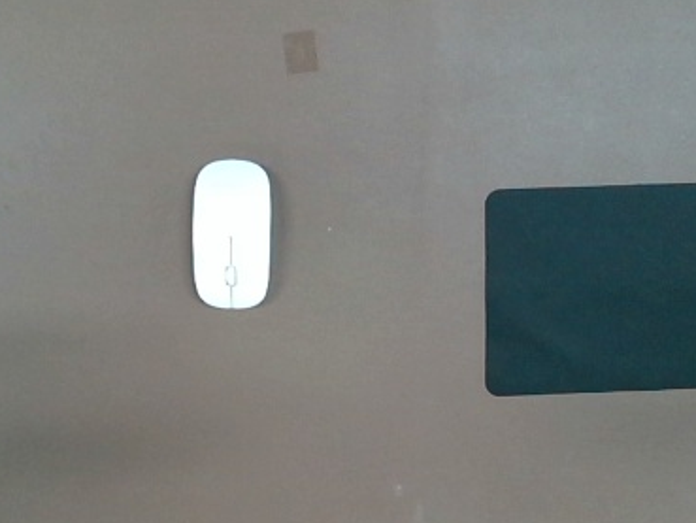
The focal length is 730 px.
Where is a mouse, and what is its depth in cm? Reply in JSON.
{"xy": [232, 189], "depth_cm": 54.2}
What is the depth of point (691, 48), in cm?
53.4
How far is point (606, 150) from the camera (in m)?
0.546
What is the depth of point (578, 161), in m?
0.548
